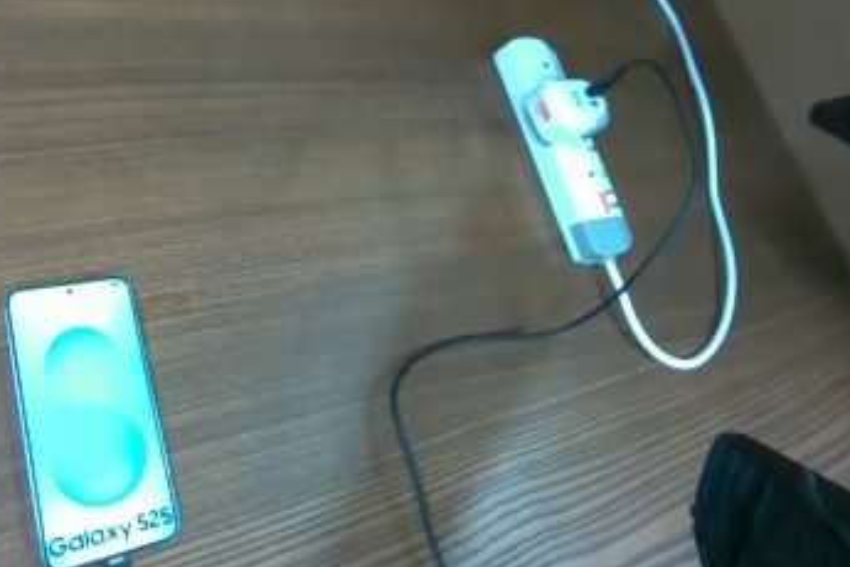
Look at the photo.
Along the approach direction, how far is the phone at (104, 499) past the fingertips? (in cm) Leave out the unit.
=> 22.7
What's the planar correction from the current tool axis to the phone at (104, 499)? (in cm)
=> 11.2 to the left, 25.2 down
